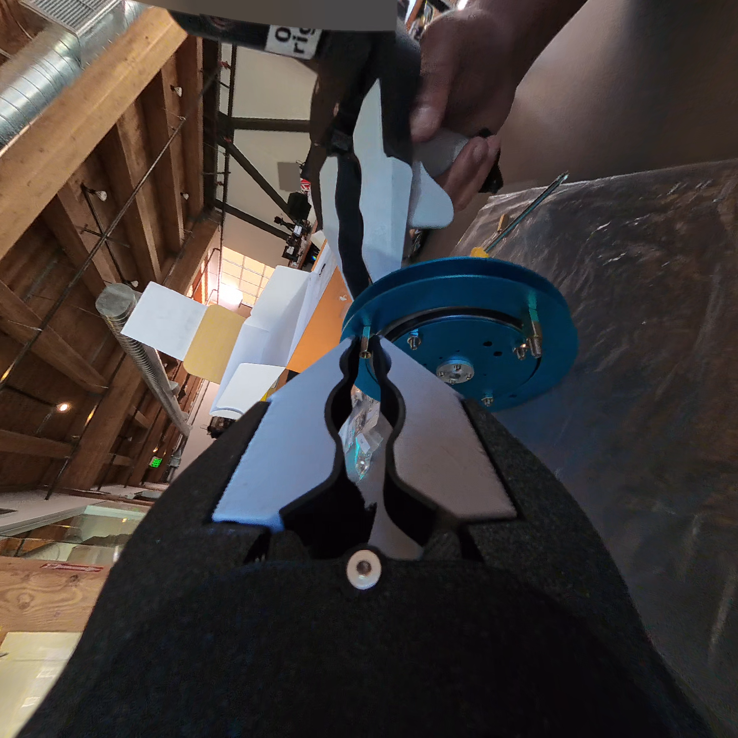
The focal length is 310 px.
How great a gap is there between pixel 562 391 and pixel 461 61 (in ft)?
0.633

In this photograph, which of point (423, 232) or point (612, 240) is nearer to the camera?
point (612, 240)

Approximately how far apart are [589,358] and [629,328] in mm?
22

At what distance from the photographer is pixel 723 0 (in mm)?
160

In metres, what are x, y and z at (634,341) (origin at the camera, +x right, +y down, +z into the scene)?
(0.125, -0.013, 0.146)

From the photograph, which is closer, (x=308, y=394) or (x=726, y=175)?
(x=308, y=394)

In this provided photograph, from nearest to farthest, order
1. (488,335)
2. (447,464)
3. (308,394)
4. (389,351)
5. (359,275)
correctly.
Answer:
(447,464)
(308,394)
(389,351)
(488,335)
(359,275)

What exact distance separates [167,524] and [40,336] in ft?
17.515

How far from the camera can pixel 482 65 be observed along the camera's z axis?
0.184m

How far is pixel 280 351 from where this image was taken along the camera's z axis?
0.737 m

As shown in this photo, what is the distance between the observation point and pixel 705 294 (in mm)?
127

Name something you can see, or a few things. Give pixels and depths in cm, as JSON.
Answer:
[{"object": "brass standoff", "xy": [364, 343], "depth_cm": 14.0}]

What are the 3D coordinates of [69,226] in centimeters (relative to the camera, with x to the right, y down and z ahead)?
(-342.2, -163.1, 353.7)

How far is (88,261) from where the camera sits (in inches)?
144.20

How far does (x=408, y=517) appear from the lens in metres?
0.073

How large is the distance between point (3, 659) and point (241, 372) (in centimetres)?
448.5

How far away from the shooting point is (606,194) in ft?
0.606

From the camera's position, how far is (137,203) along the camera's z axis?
4.607m
